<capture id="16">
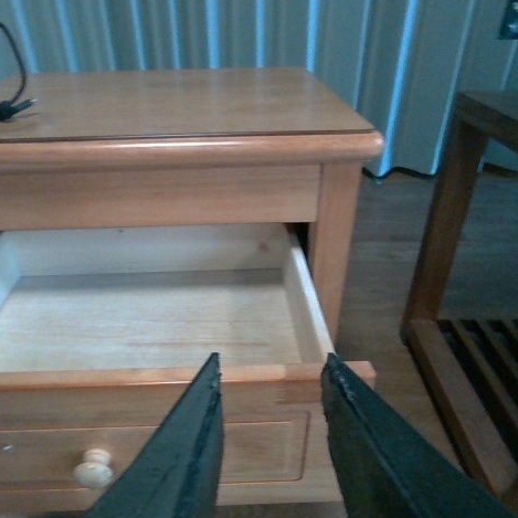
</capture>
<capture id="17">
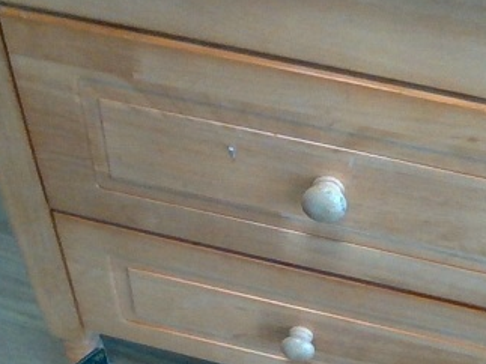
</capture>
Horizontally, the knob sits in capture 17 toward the right.
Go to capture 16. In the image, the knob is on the left.
